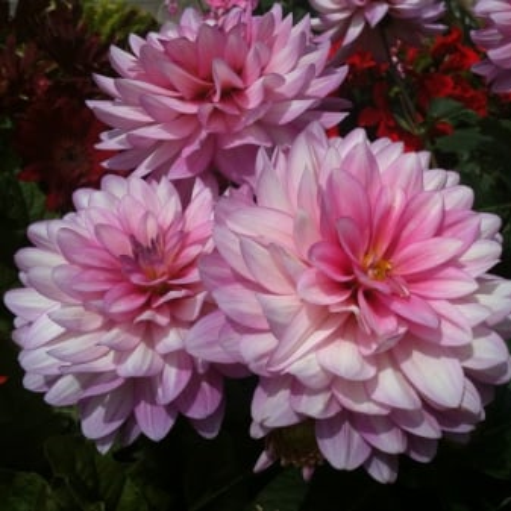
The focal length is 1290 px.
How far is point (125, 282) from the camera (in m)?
0.47
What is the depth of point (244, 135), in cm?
52.1
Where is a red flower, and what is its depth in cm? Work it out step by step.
Location: (59, 146)
Endpoints: (55, 87), (65, 208)
Size in pixels = √((65 − 55)² + (208 − 87)²) = 121 px
Real size ≈ 6.1 cm
Depth = focal length × real size / size in pixels = 1290 × 6.1 / 121 = 65.0 cm
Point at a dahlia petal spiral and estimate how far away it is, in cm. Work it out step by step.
Location: (357, 300)
Endpoints: (308, 128), (393, 476)
Size in pixels = √((393 − 308)² + (476 − 128)²) = 358 px
Real size ≈ 12.7 cm
Depth = focal length × real size / size in pixels = 1290 × 12.7 / 358 = 45.8 cm
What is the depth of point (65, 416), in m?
0.62
